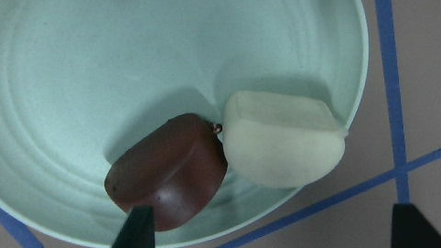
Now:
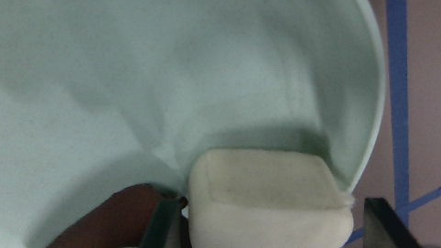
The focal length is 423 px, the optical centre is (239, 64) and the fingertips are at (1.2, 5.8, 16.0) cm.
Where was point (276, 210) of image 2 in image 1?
[286, 128]
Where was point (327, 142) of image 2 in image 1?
[328, 91]
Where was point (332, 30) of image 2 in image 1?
[329, 0]
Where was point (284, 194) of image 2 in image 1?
[292, 118]
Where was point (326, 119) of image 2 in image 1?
[327, 72]
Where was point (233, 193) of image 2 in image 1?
[255, 114]
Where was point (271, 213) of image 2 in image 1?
[282, 129]
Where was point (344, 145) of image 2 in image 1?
[341, 92]
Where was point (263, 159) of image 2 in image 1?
[278, 98]
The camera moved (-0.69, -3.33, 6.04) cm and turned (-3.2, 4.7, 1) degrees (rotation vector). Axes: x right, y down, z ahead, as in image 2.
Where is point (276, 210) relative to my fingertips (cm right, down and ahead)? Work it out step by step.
Same point in image 1: (286, 128)
Lens distortion: small
With the camera's turn undone = (286, 128) rotated by (3.2, -4.7, -1) degrees = (252, 103)
Parallax in y = 103 - 210 = -107 px
Pixels from centre = 103 - 64 = 39 px
Depth = (focal length * move down - pixels from centre * move ahead) / parallax = (423 * (-3.33) - 39 * 6.04) / (-107) = (-1408.59 - 235.56) / (-107) = -1644.15 / (-107) = 15.4 cm
Right of the camera = (x - centre x) * depth / focal length = (276 - 239) * 15.4 / 423 = 1.3 cm
Down from the camera = (y - centre y) * depth / focal length = (210 - 64) * 15.4 / 423 = 5.3 cm
From the fingertips = (right, down, depth) - fingertips = (1.3, 5.3, 15.4) - (1.2, 5.8, 16.0) = (0.1, -0.5, -0.6) cm
If I closed now, would that point be between the fingertips? yes
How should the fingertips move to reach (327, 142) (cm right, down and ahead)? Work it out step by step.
Same point in image 1: (328, 91)
Lens distortion: small
With the camera's turn undone = (328, 91) rotated by (3.2, -4.7, -1) degrees = (292, 66)
Parallax in y = 66 - 142 = -76 px
Pixels from centre = 66 - 64 = 2 px
Depth = (focal length * move down - pixels from centre * move ahead) / parallax = (423 * (-3.33) - 2 * 6.04) / (-76) = (-1408.59 - 12.08) / (-76) = -1420.67 / (-76) = 18.7 cm
Right of the camera = (x - centre x) * depth / focal length = (327 - 239) * 18.7 / 423 = 3.9 cm
Down from the camera = (y - centre y) * depth / focal length = (142 - 64) * 18.7 / 423 = 3.4 cm
From the fingertips = (right, down, depth) - fingertips = (3.9, 3.4, 18.7) - (1.2, 5.8, 16.0) = (2.7, -2.4, 2.7) cm
If I closed now, would that point be between the fingertips? no
